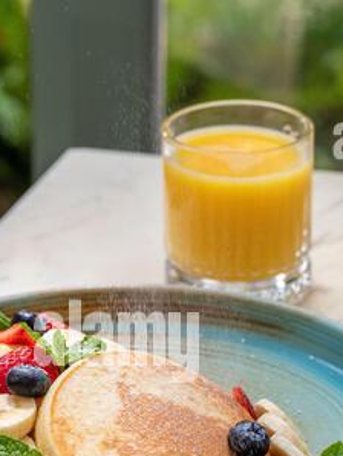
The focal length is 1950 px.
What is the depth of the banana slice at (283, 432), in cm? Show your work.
Endpoints: (272, 413), (305, 454)
Actual size: about 2.2 cm
Size in the image = sqrt((305 - 272)^2 + (454 - 413)^2) = 53 px
Depth = focal length * actual size / size in the image = 1950 * 2.2 / 53 = 80.9 cm
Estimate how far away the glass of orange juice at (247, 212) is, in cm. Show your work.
Endpoints: (237, 100), (237, 292)
Actual size: about 9.8 cm
Size in the image = 292 - 100 = 192 px
Depth = focal length * actual size / size in the image = 1950 * 9.8 / 192 = 99.5 cm
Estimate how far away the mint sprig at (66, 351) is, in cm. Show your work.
Endpoints: (38, 338), (105, 349)
Actual size: about 2.9 cm
Size in the image = sqrt((105 - 38)^2 + (349 - 338)^2) = 68 px
Depth = focal length * actual size / size in the image = 1950 * 2.9 / 68 = 83.2 cm
